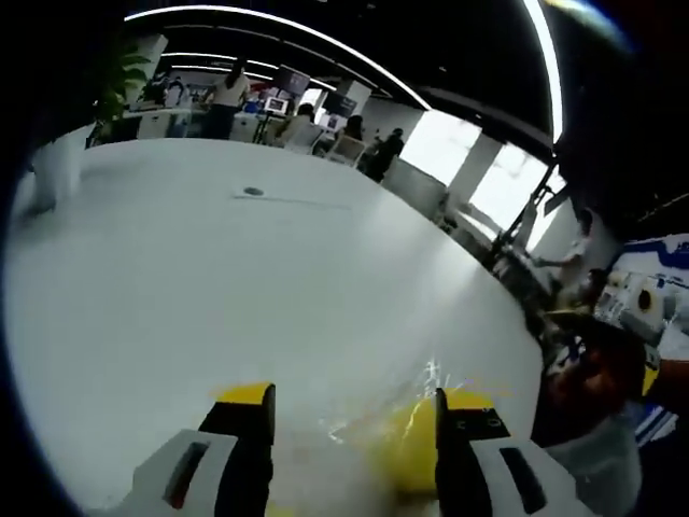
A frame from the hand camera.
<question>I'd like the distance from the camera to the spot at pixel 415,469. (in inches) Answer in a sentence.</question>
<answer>From where the picture was taken, the spot at pixel 415,469 is about 5.1in away.</answer>
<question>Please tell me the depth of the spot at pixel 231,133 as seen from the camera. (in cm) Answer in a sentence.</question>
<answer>Looking through the camera, the spot at pixel 231,133 is about 201.5cm away.</answer>
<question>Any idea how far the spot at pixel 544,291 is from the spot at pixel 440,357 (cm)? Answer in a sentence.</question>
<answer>In the real scene, the spot at pixel 544,291 and the spot at pixel 440,357 are separated by 68.0cm, point to point.</answer>
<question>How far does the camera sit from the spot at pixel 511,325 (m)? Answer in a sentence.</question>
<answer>Relative to the camera, the spot at pixel 511,325 sits at a depth of 0.439m.</answer>
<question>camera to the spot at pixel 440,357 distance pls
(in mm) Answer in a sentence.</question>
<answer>The spot at pixel 440,357 lies at roughly 252mm from the camera.</answer>
